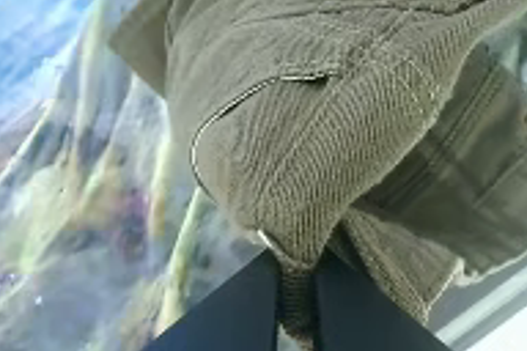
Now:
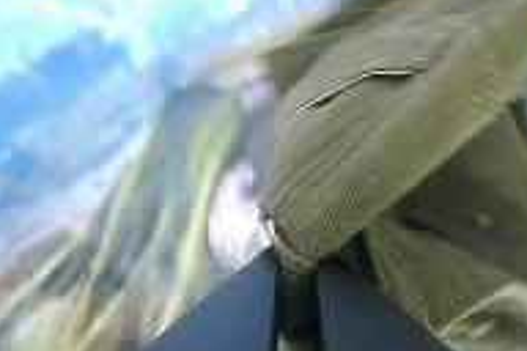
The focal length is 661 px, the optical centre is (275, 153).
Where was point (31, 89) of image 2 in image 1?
out of view
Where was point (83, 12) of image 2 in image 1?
out of view
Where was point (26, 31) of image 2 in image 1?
out of view
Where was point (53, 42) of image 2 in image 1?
out of view
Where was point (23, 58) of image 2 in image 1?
out of view
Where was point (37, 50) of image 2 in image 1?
out of view
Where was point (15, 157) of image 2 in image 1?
out of view
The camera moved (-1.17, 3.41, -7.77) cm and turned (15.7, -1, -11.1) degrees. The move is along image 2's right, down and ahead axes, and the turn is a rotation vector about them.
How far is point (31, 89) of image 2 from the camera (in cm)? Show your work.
Match in image 1: out of view, so can't triangulate
Depth by eye ≈ 70.3 cm
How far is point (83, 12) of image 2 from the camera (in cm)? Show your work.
Match in image 1: out of view, so can't triangulate
Depth by eye ≈ 68.6 cm
